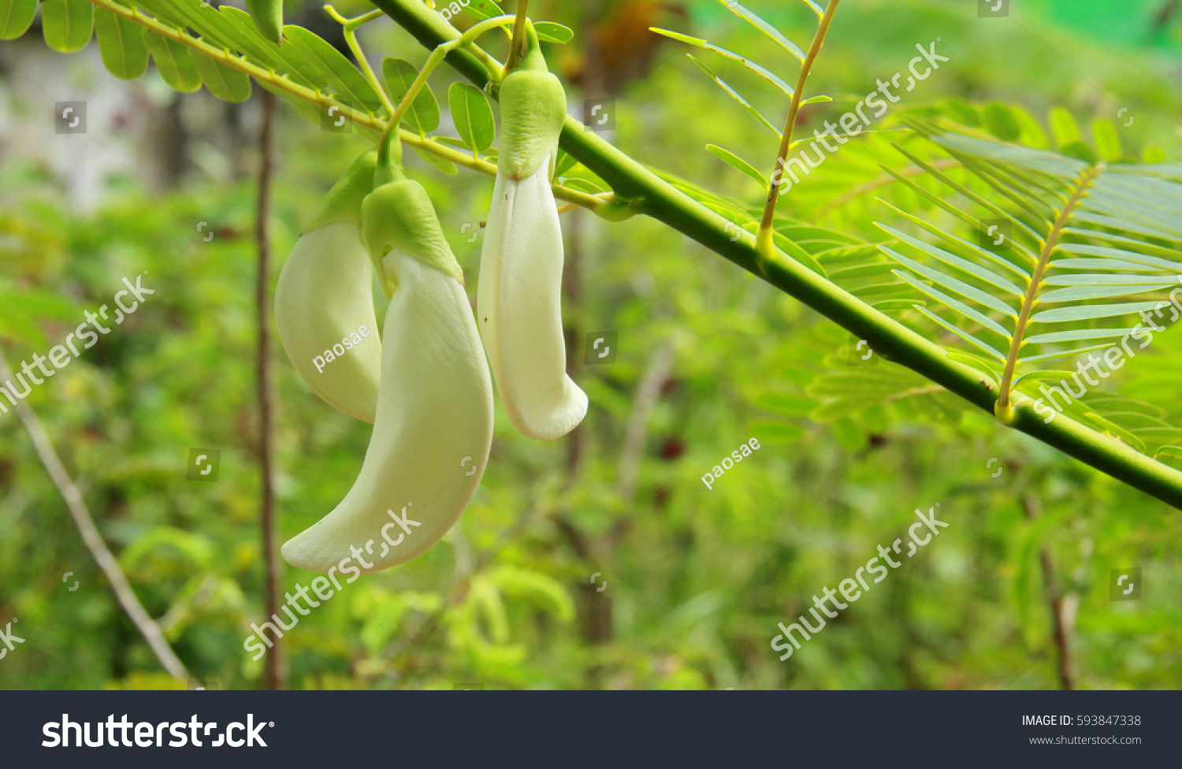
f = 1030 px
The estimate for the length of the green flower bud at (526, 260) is 7.6 cm.
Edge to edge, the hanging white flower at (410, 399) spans 2.1 cm.
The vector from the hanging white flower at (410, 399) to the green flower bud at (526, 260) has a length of 3.3 cm.
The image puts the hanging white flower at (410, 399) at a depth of 18.8 cm.
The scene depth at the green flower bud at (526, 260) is 19.1 cm.
